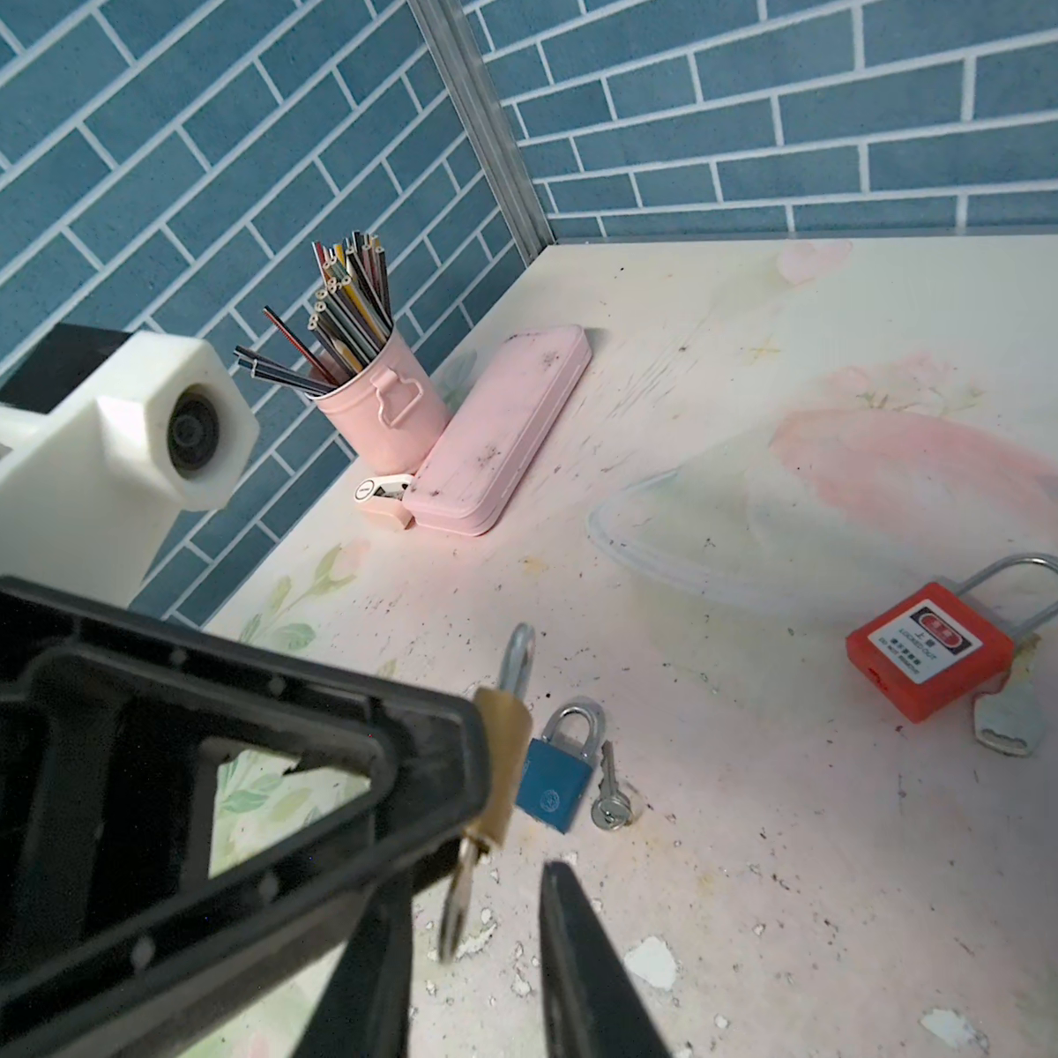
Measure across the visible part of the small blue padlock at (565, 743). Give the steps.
Actual size ≈ 6.5 cm
Opposite edges: (541, 820), (580, 698)
Apparent size = √((580 − 541)² + (820 − 698)²) = 128 px
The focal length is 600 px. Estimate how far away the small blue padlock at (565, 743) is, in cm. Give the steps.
Distance = focal length × actual size ÷ apparent size = 600 × 6.5 ÷ 128 = 30.5 cm
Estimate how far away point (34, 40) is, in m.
0.441
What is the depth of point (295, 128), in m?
0.561
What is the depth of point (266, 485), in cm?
65.6
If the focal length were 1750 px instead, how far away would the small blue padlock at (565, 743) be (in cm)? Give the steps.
Distance = focal length × actual size ÷ apparent size = 1750 × 6.5 ÷ 128 = 88.9 cm
